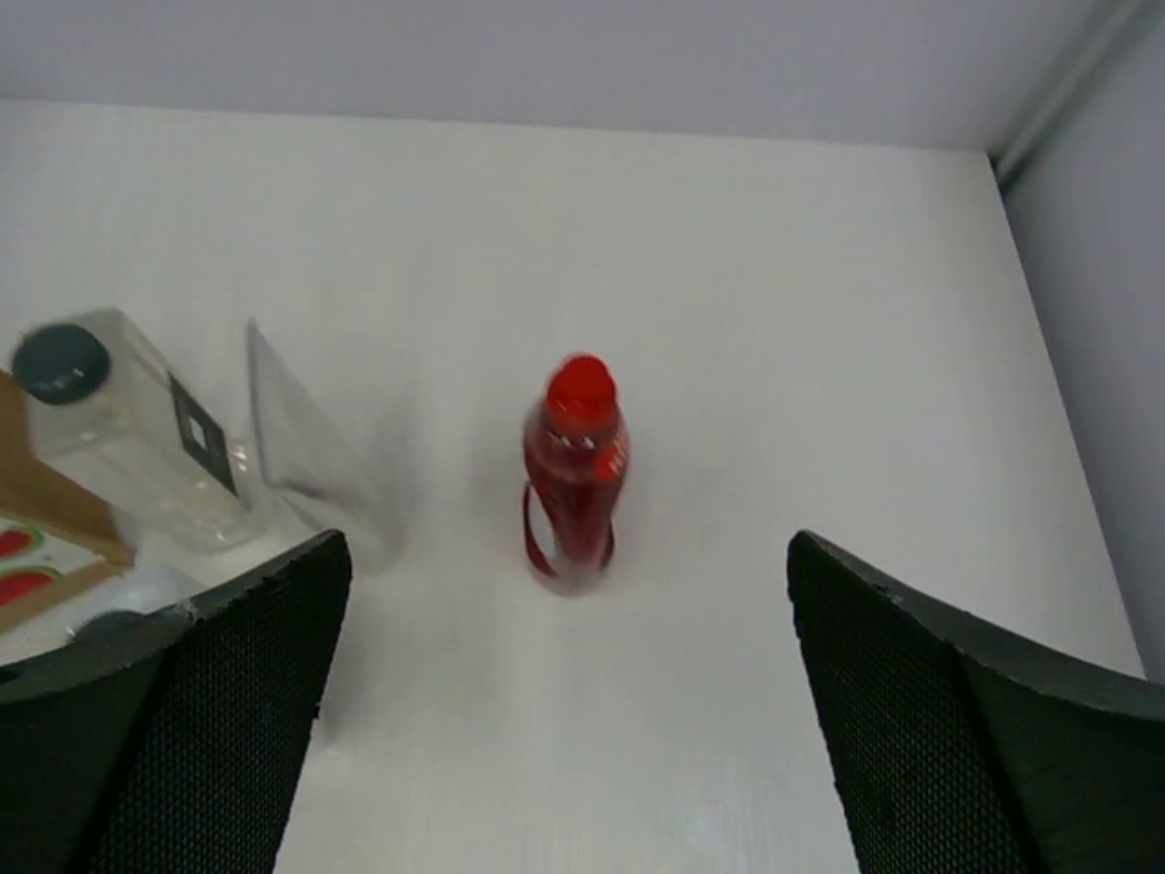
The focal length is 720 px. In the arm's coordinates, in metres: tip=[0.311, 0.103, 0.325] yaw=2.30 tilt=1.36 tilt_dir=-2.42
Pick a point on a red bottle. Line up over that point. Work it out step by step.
Red bottle: pixel (576, 445)
Spot straight below the gripper: (554, 722)
Offset right in the image ≈ 0.006 m
Offset up in the image ≈ 0.088 m
Image right, in the arm's axes = (cos(yaw), sin(yaw)) = (cos(2.30), sin(2.30)) = (-0.666, 0.746)
Image up, in the arm's axes = (-sin(yaw), cos(yaw)) = (-0.746, -0.666)
Move = offset right × image right + offset up × image up = 0.006 × (-0.666, 0.746) + 0.088 × (-0.746, -0.666) = (-0.070, -0.054) m
Goal = tip + move = (0.311, 0.103) + (-0.070, -0.054) = (0.241, 0.049) m
Length of the move = √((-0.070)² + (-0.054)²) = 0.088 m
Lined up already (within 0.02 m)? 0.088 ≥ 0.02, so no
